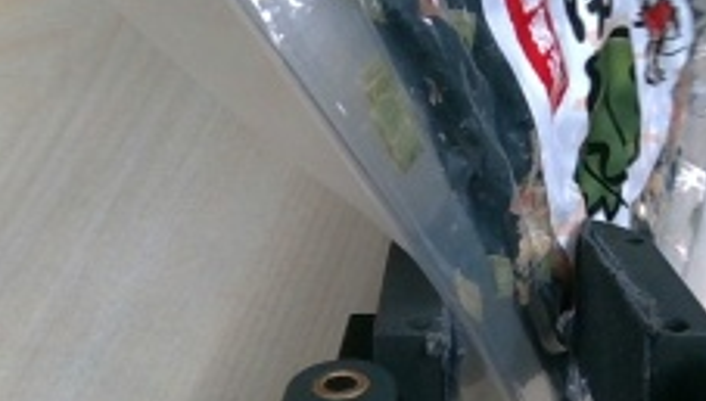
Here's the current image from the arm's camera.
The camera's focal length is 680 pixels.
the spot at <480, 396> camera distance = 131 millimeters
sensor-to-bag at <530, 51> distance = 99 millimeters
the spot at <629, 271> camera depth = 86 millimeters
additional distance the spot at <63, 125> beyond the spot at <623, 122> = 39 millimeters
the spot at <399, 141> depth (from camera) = 84 millimeters
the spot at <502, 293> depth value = 93 millimeters
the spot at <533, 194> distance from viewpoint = 97 millimeters
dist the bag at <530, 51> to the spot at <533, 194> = 22 millimeters
